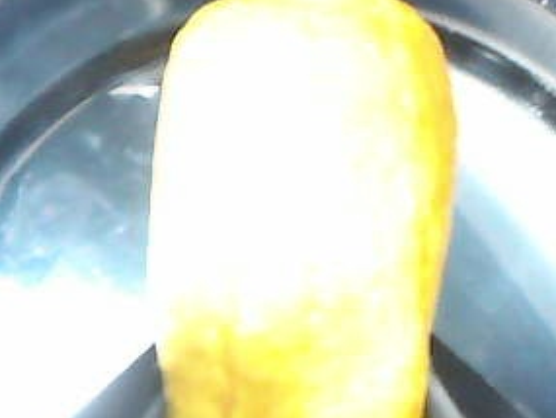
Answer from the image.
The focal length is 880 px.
What distance is the corn seen at <303, 299> from the camera at? Estimated at 10.1 centimetres.
Work out how far the surface at <110, 124> is from the camera's viewpoint. Roughly 17.5 centimetres from the viewpoint.
Does the surface at <461, 243> appear closer to the camera than the surface at <357, 178> in this picture? Answer yes or no. No.
What is the Euclidean distance between the corn seen at <303, 299> and the surface at <356, 10>? Approximately 3.6 centimetres.
